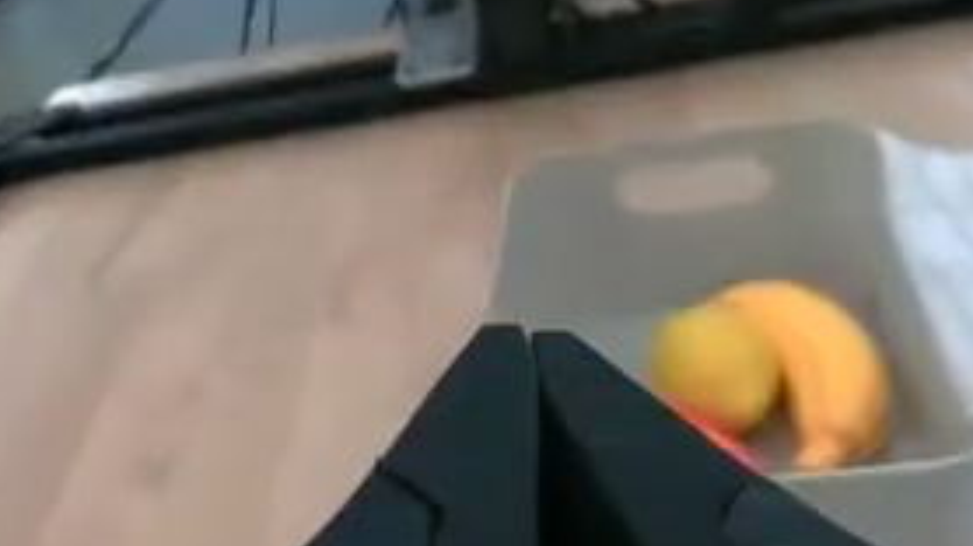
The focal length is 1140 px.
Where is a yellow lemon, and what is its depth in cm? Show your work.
Location: (712, 351)
Edges: (659, 339), (777, 392)
Size in pixels = sqrt((777 - 659)^2 + (392 - 339)^2) = 129 px
Real size: about 4.3 cm
Distance from the camera = focal length * real size / size in pixels = 1140 * 4.3 / 129 = 38.0 cm
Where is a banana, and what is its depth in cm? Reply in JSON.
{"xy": [827, 351], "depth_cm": 37.2}
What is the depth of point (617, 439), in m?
0.081
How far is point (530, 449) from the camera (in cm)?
8.0
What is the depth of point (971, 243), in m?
0.439
